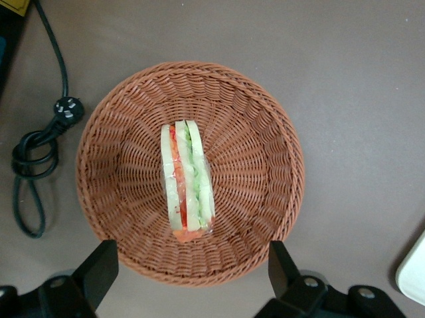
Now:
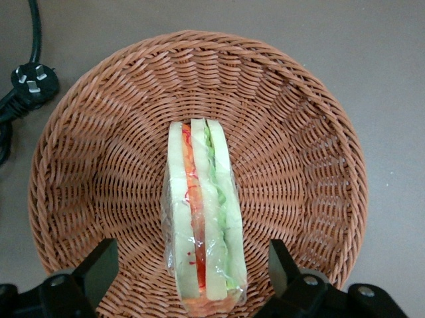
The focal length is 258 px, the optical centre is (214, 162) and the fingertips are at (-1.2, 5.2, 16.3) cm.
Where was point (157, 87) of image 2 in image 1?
[150, 101]
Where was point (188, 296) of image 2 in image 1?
[176, 229]
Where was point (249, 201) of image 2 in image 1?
[225, 174]
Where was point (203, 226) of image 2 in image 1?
[184, 190]
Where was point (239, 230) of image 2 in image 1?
[207, 191]
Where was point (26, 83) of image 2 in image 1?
[63, 112]
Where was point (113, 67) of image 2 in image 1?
[118, 95]
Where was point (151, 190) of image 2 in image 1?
[155, 174]
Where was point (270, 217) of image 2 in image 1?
[242, 184]
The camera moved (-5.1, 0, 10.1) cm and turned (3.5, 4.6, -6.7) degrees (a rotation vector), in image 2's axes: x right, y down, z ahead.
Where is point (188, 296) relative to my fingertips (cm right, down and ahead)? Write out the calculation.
Same point in image 1: (176, 229)
Lens distortion: small
Corrected for the turn = (176, 229) rotated by (-3.5, -4.6, 6.7) degrees = (145, 241)
Shift in y = 241 - 296 = -55 px
Pixels from centre = 241 - 162 = 79 px
Depth = (focal length × move down - pixels from centre × move ahead) / shift = (258 × 0 - 79 × 10.1) / (-55) = (0 - 797.9) / (-55) = -797.9 / (-55) = 14.5 cm
Right of the camera = (x - centre x) × depth / focal length = (188 - 214) × 14.5 / 258 = -1.5 cm
Down from the camera = (y - centre y) × depth / focal length = (296 - 162) × 14.5 / 258 = 7.5 cm
Offset = (right, down, depth) - fingertips = (-1.5, 7.5, 14.5) - (-1.2, 5.2, 16.3) = (-0.3, 2.3, -1.8) cm
Between the fingers? no
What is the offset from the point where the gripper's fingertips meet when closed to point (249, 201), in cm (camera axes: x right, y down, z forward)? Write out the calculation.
Same point in image 1: (225, 174)
Lens distortion: small
Corrected for the turn = (225, 174) rotated by (-3.5, -4.6, 6.7) degrees = (202, 190)
Shift in x = 202 - 249 = -47 px
Pixels from centre = 202 - 214 = -12 px
Depth = (focal length × move right - pixels from centre × move ahead) / shift = (258 × (-5.1) - (-12) × 10.1) / (-47) = (-1315.8 - (-121.2)) / (-47) = -1194.6 / (-47) = 25.4 cm
Right of the camera = (x - centre x) × depth / focal length = (249 - 214) × 25.4 / 258 = 3.4 cm
Down from the camera = (y - centre y) × depth / focal length = (201 - 162) × 25.4 / 258 = 3.8 cm
Offset = (right, down, depth) - fingertips = (3.4, 3.8, 25.4) - (-1.2, 5.2, 16.3) = (4.6, -1.4, 9.1) cm
Between the fingers? no
